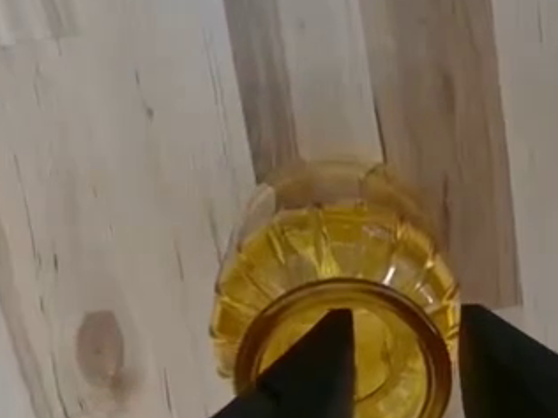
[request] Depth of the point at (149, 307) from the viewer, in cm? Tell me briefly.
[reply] The distance from the camera to the point at (149, 307) is 21.0 centimetres.
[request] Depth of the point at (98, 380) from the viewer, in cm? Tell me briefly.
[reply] The distance from the camera to the point at (98, 380) is 21.5 centimetres.
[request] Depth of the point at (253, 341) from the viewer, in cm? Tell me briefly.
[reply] The distance from the camera to the point at (253, 341) is 11.5 centimetres.
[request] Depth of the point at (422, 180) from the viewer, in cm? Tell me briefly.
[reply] The distance from the camera to the point at (422, 180) is 19.8 centimetres.
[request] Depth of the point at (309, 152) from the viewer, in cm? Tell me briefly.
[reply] The distance from the camera to the point at (309, 152) is 19.9 centimetres.
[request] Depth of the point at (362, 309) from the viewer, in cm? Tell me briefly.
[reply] The distance from the camera to the point at (362, 309) is 11.1 centimetres.
